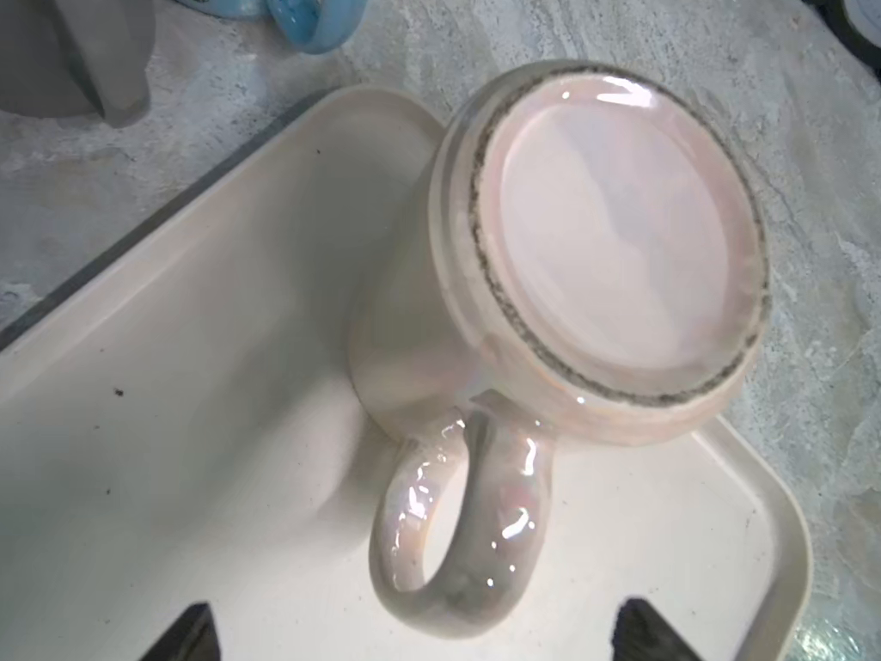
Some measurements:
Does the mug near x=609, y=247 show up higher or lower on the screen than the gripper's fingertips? In the picture, the mug near x=609, y=247 appears higher than the gripper's fingertips.
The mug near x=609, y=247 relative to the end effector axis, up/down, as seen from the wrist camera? Approximately 4.2 cm up.
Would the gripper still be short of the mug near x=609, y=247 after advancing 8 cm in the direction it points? Nope
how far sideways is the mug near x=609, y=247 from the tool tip Probably 4.2 cm to the right.
